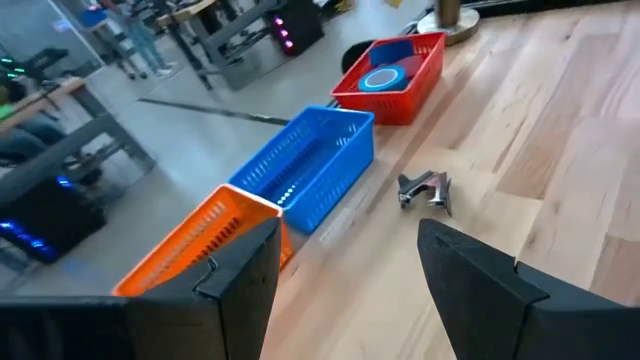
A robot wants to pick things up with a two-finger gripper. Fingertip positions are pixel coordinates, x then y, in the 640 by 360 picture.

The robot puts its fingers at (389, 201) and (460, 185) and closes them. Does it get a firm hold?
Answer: Yes

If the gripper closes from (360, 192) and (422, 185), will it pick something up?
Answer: No

